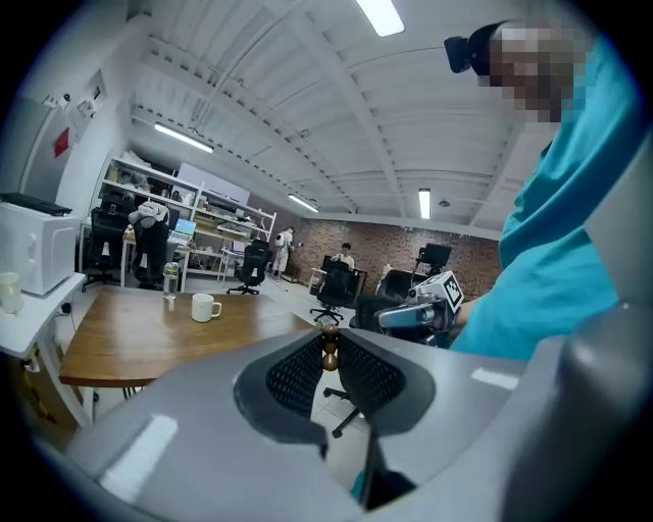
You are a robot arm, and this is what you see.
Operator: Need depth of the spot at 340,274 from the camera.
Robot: 3.053 meters
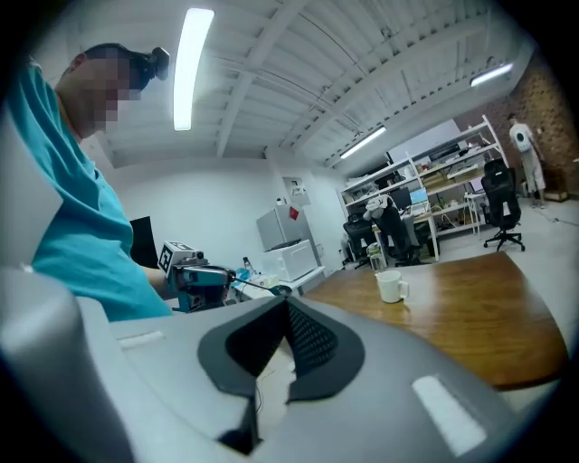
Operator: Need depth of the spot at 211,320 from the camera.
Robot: 0.062 meters
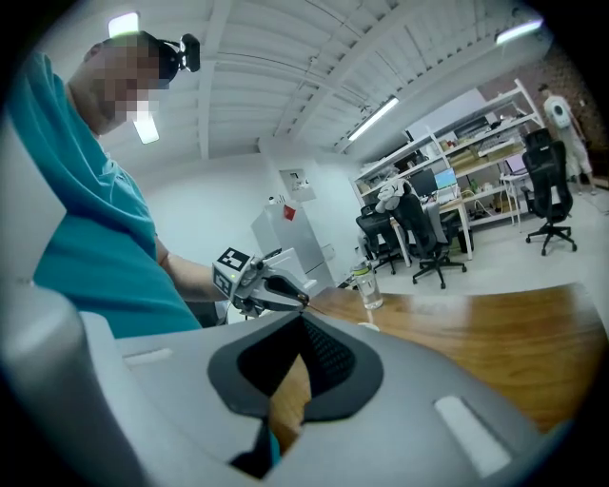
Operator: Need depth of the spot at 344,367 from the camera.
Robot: 0.056 meters
